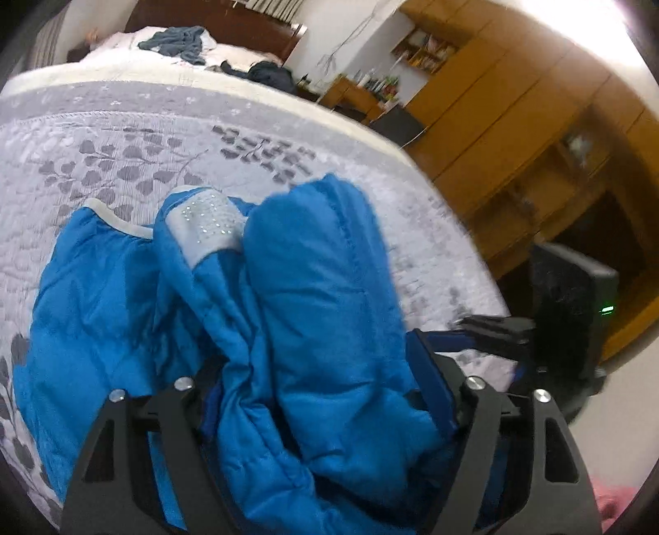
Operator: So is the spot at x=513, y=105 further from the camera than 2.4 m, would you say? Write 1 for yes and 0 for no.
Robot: 0
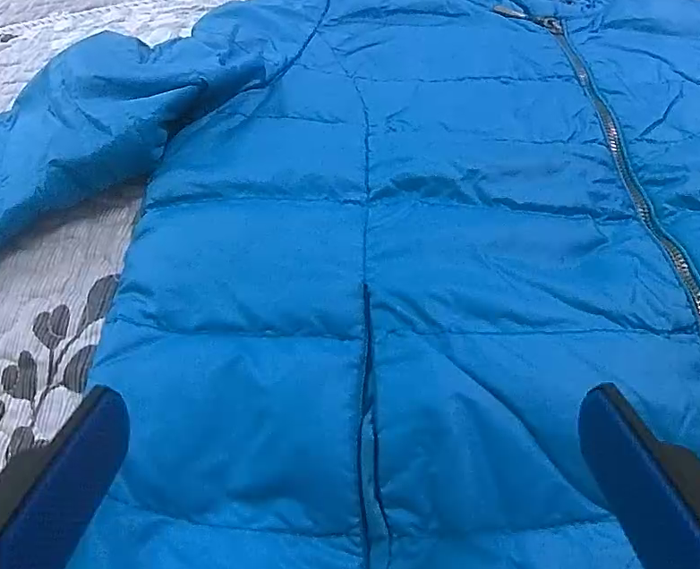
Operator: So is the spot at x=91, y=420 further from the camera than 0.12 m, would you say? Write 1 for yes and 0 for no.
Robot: 0
